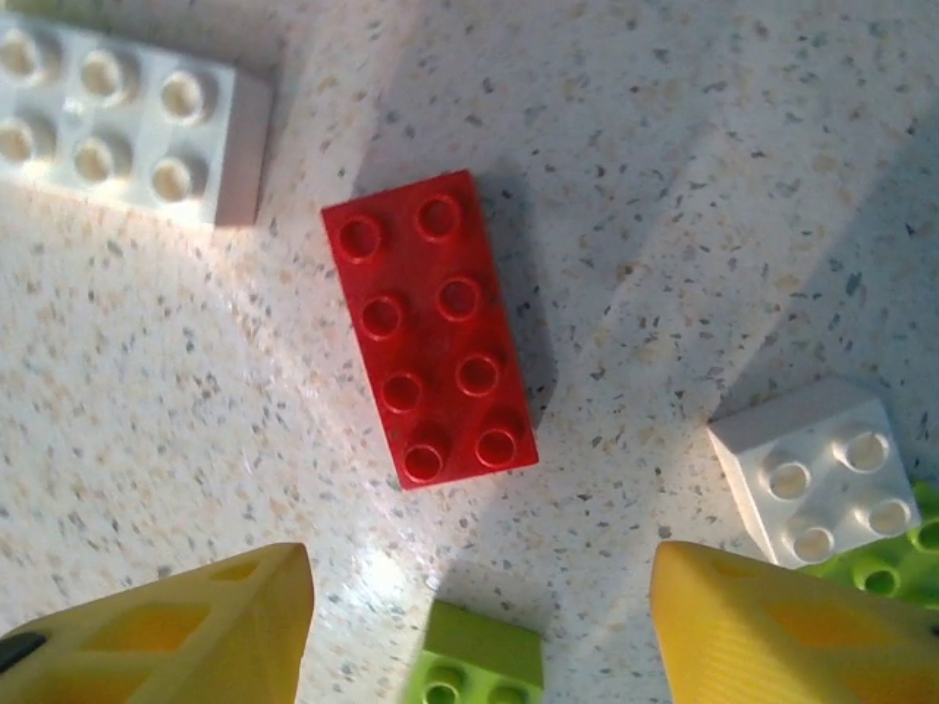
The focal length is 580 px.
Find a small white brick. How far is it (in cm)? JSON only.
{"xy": [810, 458], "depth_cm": 12.0}
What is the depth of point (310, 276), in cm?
13.8
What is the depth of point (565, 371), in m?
0.14
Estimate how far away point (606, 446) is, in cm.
14.3
